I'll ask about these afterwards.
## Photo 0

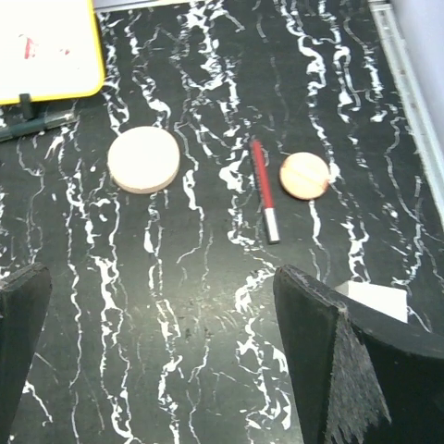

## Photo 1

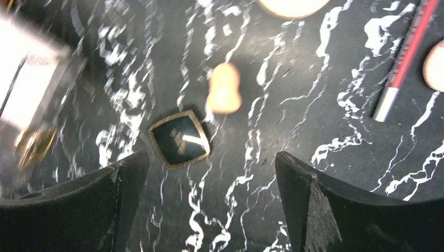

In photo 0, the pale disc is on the left.
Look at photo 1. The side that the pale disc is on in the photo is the right.
